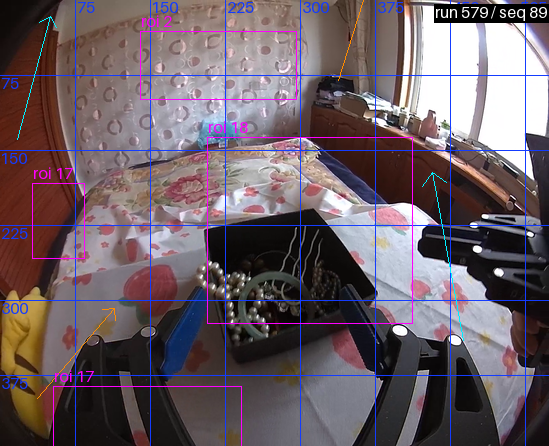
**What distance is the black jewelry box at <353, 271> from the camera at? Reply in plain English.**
Along the camera's viewing axis, the black jewelry box at <353, 271> is 7.2 inches out.

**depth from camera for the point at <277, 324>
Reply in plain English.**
From the viewpoint of this photo, the point at <277, 324> is 7.3 inches away.

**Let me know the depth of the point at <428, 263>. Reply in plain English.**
From the lens, the point at <428, 263> is about 10.0 inches away.

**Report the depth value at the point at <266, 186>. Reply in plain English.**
The point at <266, 186> lies at roughly 36.4 inches from the camera.

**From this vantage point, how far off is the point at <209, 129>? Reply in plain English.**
Relative to the camera, the point at <209, 129> sits at a depth of 66.8 inches.

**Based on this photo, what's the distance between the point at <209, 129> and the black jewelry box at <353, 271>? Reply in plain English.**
Between the point at <209, 129> and the black jewelry box at <353, 271>, the distance is 75.7 inches.

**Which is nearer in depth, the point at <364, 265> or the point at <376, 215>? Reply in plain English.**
Between the point at <376, 215> and the point at <364, 265>, the nearer to the camera turns out to be the point at <364, 265>.

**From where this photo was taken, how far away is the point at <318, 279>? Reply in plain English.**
The point at <318, 279> sits 8.4 inches from the camera.

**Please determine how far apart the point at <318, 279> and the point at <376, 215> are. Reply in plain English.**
In the real scene, the point at <318, 279> and the point at <376, 215> are separated by 7.8 inches, point to point.

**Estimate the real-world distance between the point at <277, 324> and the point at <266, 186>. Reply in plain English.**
The vector from the point at <277, 324> to the point at <266, 186> has a length of 31.4 inches.

